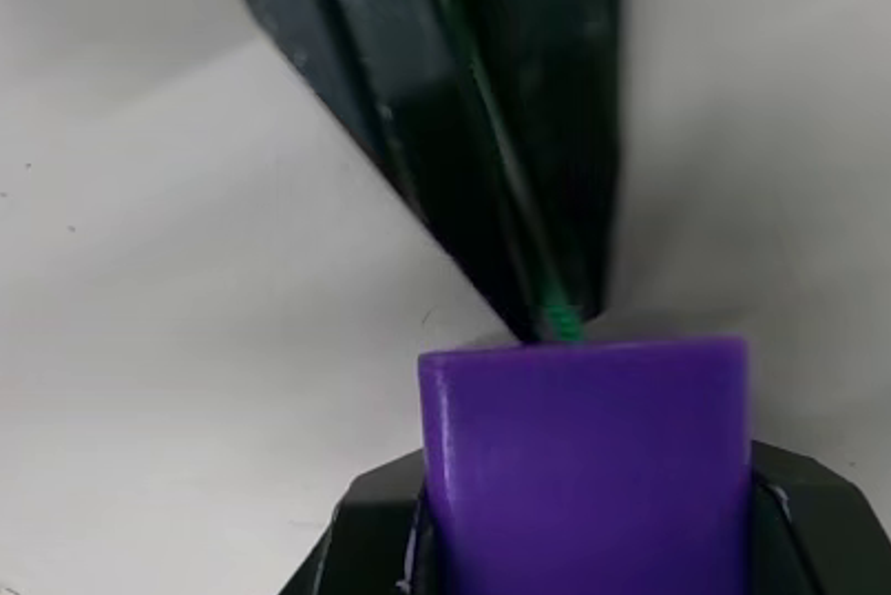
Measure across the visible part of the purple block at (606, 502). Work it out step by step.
True size: about 2.8 cm
Opposite edges: (432, 510), (746, 497)
Size in pixels = sqrt((746 - 432)^2 + (510 - 497)^2) = 314 px
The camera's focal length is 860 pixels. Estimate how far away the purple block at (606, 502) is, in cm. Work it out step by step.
Depth = focal length * true size / size in pixels = 860 * 2.8 / 314 = 7.7 cm
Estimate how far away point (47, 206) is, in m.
0.102
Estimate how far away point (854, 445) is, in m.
0.096
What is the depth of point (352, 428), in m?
0.100
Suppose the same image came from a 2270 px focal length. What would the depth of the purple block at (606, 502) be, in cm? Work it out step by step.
Depth = focal length * true size / size in pixels = 2270 * 2.8 / 314 = 20.2 cm
